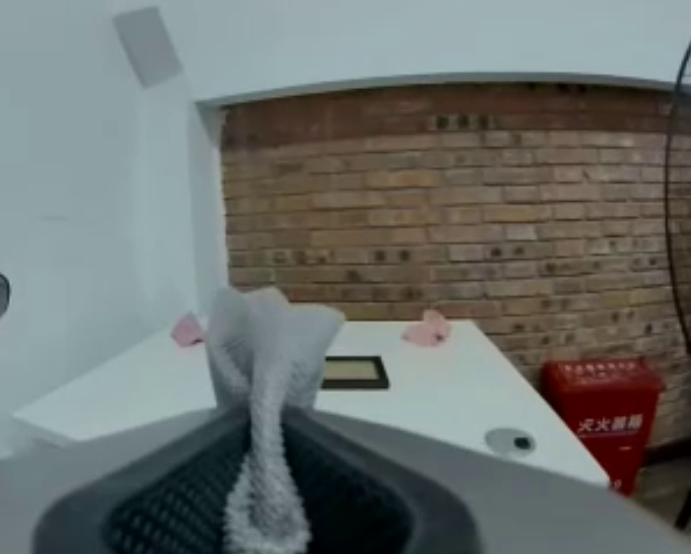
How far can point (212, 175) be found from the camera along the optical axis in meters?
1.044

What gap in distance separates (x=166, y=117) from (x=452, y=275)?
0.997 m

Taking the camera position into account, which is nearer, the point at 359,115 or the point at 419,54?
the point at 419,54

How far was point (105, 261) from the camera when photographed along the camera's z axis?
28.85 inches

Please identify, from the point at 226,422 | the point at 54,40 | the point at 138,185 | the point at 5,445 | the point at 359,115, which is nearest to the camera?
the point at 226,422

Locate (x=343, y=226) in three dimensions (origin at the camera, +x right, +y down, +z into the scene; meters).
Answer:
(-0.005, -0.157, 1.106)

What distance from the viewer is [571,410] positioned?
0.998 m

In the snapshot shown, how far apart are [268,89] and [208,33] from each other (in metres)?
0.281

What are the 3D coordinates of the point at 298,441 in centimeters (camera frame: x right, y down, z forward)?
(-1.1, 4.5, 9.2)

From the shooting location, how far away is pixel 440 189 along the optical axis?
3.542ft

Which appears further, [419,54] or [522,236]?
[522,236]

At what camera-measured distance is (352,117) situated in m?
1.050

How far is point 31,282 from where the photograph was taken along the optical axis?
0.509m

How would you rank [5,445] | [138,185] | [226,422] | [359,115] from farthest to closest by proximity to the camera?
[359,115], [138,185], [5,445], [226,422]

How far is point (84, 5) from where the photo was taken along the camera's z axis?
554mm

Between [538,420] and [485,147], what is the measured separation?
85.2 cm

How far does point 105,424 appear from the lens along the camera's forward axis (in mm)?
410

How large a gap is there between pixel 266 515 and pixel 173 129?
103.2cm

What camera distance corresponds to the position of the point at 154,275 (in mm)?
930

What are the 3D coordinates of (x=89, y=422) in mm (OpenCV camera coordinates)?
(-353, 223, 406)

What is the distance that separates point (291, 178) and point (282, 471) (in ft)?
3.514

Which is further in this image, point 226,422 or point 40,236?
point 40,236

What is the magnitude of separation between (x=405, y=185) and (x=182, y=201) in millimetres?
677
